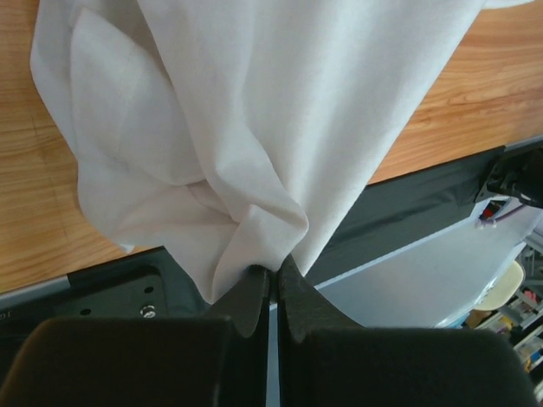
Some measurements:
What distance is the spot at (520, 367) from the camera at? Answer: 3.0 cm
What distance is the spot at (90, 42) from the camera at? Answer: 13.1 cm
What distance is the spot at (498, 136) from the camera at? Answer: 39.9 cm
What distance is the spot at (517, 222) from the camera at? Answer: 65.7 cm
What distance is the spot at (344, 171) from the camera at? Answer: 14.5 cm
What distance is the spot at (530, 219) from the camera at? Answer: 69.7 cm
